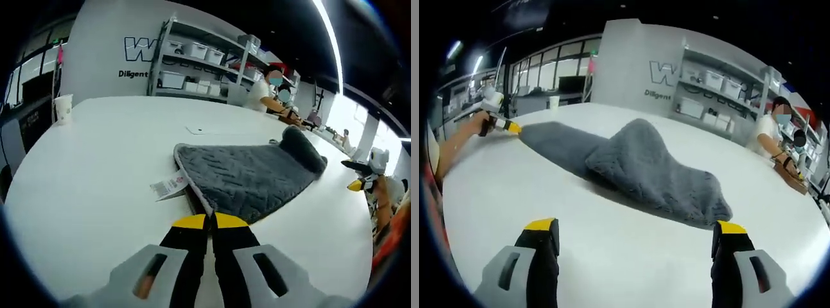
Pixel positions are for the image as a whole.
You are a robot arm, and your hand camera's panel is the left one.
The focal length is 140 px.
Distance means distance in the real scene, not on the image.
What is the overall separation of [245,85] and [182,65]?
1.676 meters

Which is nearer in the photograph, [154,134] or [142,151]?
[142,151]

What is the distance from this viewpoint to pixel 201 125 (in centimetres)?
42.2

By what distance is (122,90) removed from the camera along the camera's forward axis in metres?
1.840

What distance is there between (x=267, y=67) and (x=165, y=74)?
1.499 metres

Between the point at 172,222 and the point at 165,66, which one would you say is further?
the point at 165,66

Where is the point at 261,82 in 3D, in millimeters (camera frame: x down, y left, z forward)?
(-859, -640, 1388)

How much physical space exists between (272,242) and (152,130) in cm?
32.6

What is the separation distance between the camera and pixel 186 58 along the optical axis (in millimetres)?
1593

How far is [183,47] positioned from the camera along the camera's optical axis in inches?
64.43

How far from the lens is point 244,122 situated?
2.038 ft

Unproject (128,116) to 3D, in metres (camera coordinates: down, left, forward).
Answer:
(-0.119, 0.253, 0.371)

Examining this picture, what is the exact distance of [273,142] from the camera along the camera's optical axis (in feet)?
1.425

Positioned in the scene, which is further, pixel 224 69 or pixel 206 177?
pixel 224 69

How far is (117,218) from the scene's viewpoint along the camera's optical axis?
0.345 ft

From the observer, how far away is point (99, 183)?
13.3 cm

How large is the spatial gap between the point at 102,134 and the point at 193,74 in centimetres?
267.7
